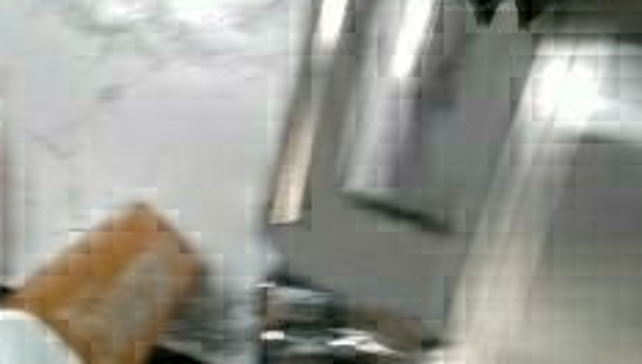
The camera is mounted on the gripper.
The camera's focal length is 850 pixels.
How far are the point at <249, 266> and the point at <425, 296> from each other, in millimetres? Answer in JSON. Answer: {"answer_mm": 232}
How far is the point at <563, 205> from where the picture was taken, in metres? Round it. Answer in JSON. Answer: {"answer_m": 0.23}
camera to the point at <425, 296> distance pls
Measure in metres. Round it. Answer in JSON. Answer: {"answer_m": 0.24}
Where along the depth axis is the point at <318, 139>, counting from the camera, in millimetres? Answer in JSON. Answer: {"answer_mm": 224}
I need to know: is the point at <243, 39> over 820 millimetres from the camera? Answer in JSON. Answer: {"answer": false}
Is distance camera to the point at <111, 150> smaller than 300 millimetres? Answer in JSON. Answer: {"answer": false}
